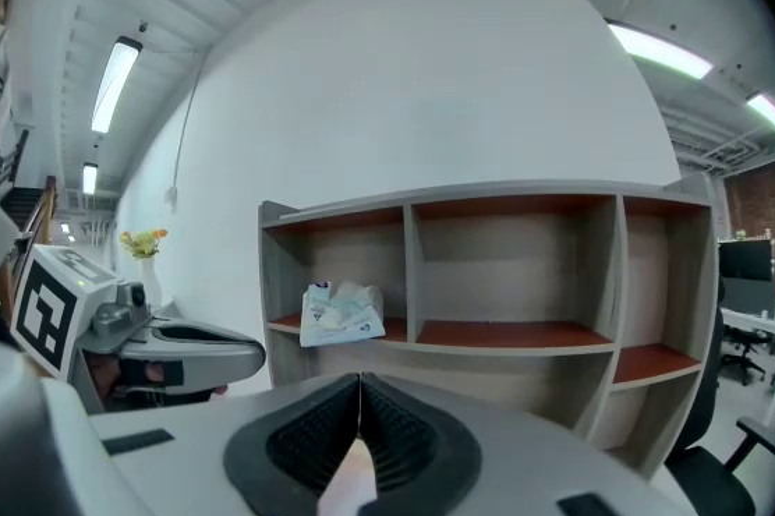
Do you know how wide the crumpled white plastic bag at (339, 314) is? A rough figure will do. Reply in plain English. About 13 cm.
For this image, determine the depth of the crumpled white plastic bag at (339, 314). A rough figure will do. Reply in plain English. Estimated at 34 cm.
